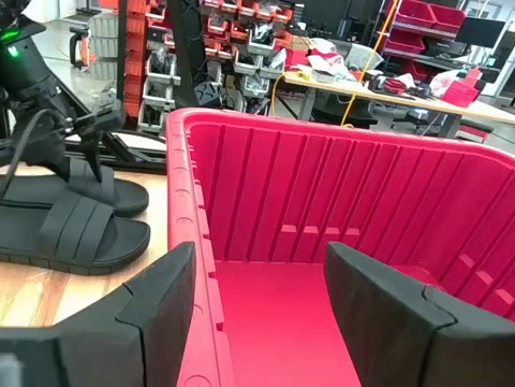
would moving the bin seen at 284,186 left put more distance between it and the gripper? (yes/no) No.
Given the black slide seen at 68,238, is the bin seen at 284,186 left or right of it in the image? Right.
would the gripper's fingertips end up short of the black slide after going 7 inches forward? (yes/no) Yes.
